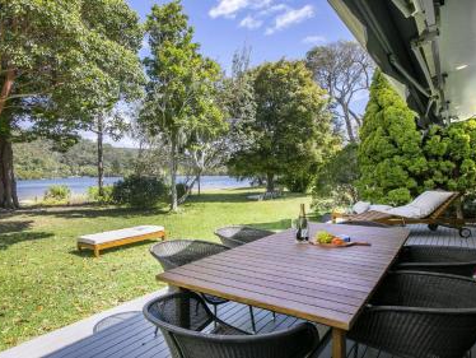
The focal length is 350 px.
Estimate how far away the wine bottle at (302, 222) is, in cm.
326.2
